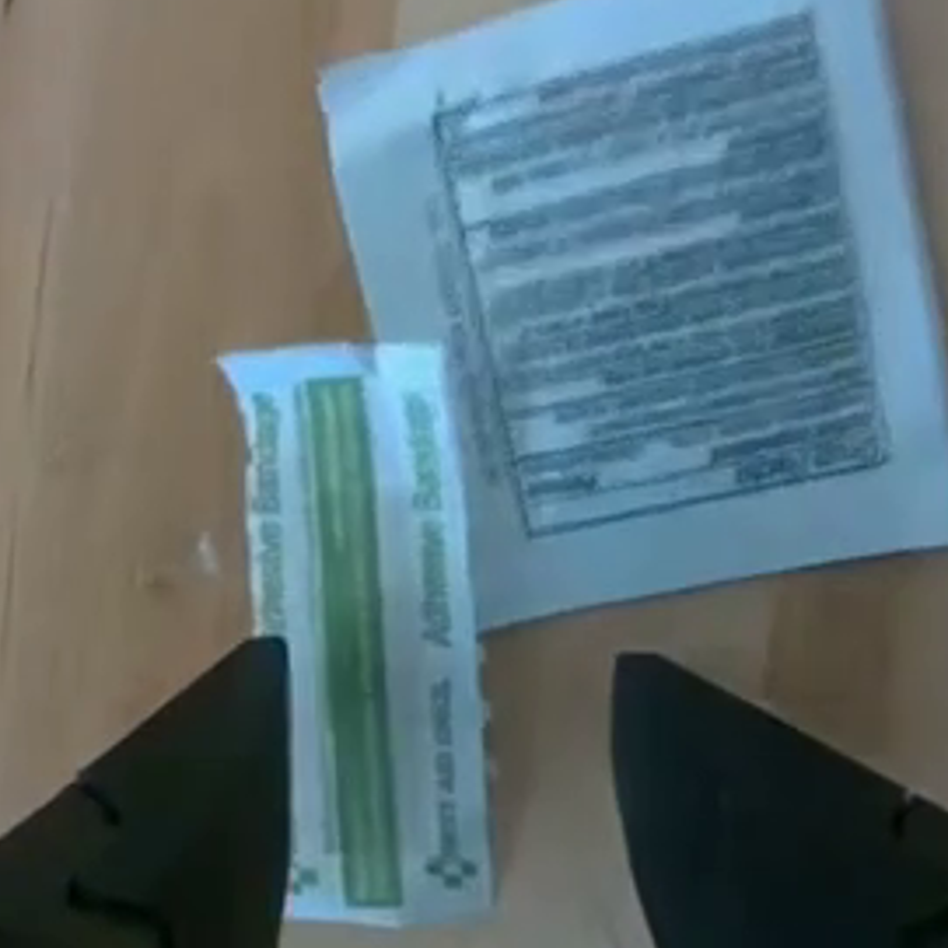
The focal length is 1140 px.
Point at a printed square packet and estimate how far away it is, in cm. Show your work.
Position in the image: (683, 260)
Endpoints: (371, 323), (919, 223)
Apparent span = √((919 − 371)² + (323 − 223)²) = 557 px
True span ≈ 5.0 cm
Distance = focal length × true span / apparent span = 1140 × 5.0 / 557 = 10.2 cm
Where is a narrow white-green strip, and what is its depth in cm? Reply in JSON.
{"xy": [369, 617], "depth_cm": 11.4}
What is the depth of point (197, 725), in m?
0.086
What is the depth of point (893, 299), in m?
0.102
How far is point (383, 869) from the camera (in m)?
0.119
